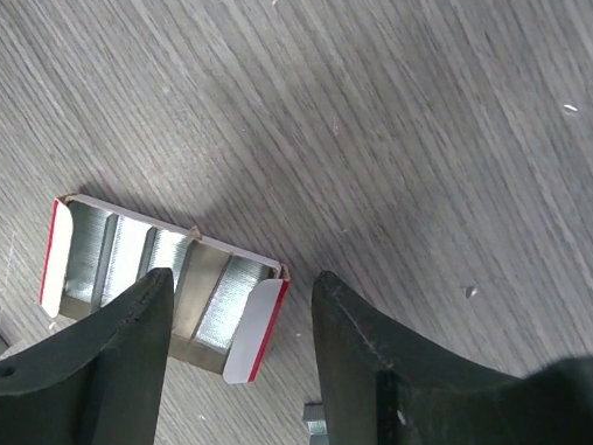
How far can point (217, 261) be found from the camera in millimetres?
149

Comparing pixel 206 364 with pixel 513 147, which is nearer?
pixel 513 147

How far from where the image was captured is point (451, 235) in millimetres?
143

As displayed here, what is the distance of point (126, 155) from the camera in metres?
0.144

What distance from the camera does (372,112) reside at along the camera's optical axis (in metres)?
0.133

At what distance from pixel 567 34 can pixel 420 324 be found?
0.276 feet

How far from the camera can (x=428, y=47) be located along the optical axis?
0.127m

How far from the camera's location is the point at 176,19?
129mm

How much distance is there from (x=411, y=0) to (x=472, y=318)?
0.088 metres

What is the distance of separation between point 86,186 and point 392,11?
0.324 ft

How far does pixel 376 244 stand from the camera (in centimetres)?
14.6

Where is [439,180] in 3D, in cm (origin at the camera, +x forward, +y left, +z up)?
(13.8, -3.8, 1.1)

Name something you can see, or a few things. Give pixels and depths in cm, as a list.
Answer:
- small white-and-red box [110,254]: 15.2 cm

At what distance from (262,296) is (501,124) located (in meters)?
0.078

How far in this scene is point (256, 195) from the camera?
14.4cm

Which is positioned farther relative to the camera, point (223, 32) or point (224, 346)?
point (224, 346)

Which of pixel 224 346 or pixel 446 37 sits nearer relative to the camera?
pixel 446 37

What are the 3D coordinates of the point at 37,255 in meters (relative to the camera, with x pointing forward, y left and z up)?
(0.158, 0.085, -0.011)
